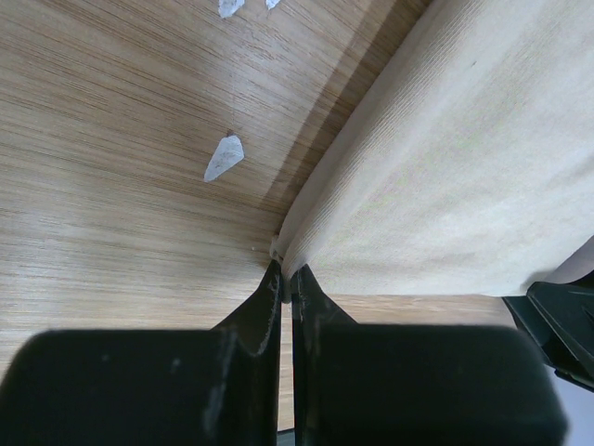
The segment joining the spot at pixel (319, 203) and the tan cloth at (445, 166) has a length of 54 millimetres.
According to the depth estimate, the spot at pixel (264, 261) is 145 millimetres from the camera.
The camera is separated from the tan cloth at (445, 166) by 138 millimetres.
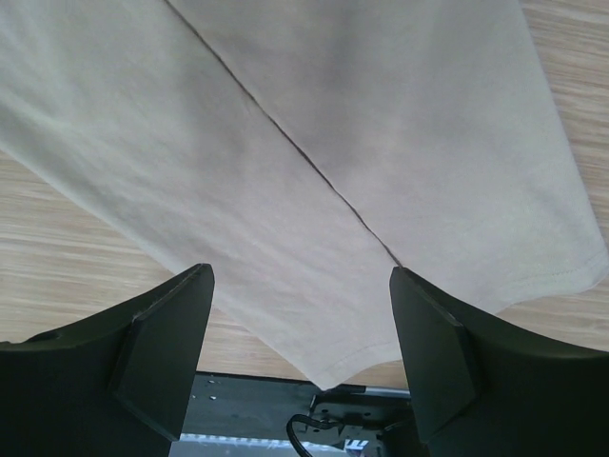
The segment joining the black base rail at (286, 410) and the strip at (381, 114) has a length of 292 millimetres.
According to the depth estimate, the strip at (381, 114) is 181 millimetres from the camera.
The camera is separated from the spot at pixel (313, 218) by 219 millimetres.
